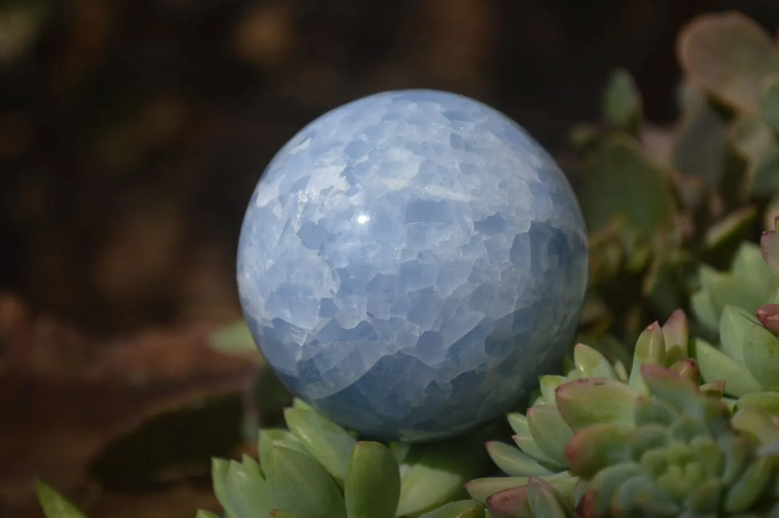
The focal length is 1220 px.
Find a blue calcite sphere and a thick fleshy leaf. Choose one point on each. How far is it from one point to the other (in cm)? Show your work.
Blue calcite sphere: at (412, 264), depth ≈ 22.0 cm
Thick fleshy leaf: at (514, 482), depth ≈ 22.0 cm
Gap across the image ≈ 4.3 cm
Depth gap = 22.0 - 22.0 = 0.0 cm
Straight-line distance = √(gap across the image² + depth gap²) = √(4.3² + 0.0²) = 4.3 cm
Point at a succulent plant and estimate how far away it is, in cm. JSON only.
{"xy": [582, 408], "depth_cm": 20.8}
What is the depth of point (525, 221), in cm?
22.7
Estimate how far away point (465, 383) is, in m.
0.226
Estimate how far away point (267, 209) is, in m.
0.235
